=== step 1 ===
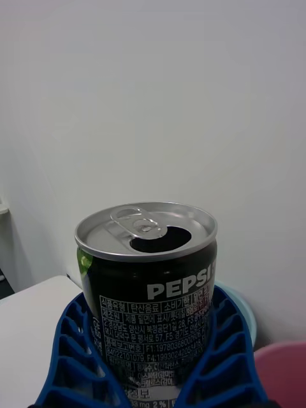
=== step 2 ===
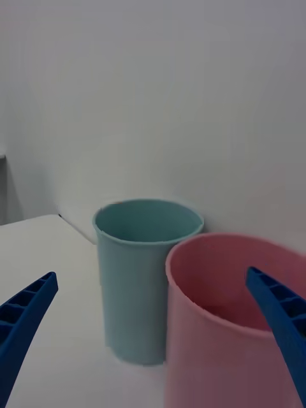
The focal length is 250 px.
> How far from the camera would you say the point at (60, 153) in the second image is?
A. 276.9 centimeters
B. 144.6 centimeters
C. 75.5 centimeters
C. 75.5 centimeters
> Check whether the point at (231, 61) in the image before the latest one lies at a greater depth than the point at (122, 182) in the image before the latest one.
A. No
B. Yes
A. No
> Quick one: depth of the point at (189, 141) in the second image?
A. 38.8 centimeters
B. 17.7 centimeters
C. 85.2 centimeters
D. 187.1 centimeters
A. 38.8 centimeters
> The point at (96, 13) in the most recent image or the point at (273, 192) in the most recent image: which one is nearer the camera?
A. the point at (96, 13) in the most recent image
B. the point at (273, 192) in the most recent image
B. the point at (273, 192) in the most recent image
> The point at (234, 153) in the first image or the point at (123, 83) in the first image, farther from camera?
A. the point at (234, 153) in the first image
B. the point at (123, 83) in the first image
B. the point at (123, 83) in the first image
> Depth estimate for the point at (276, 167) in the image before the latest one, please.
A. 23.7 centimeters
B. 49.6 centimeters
A. 23.7 centimeters
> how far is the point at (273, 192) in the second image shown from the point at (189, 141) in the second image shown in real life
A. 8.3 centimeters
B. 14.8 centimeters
B. 14.8 centimeters
